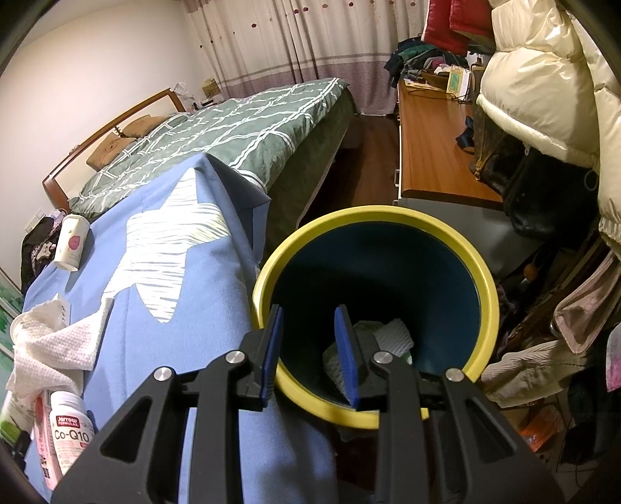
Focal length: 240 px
camera depth of pixel (248, 119): 117 cm.
depth of the yellow-rimmed bin at pixel (487, 283): 18 cm.
nearest to cam (pixel (175, 134)|pixel (410, 232)): Pixel (410, 232).
more distant: pixel (377, 283) or pixel (316, 220): Pixel (377, 283).
pixel (385, 246) z-depth: 29 cm.
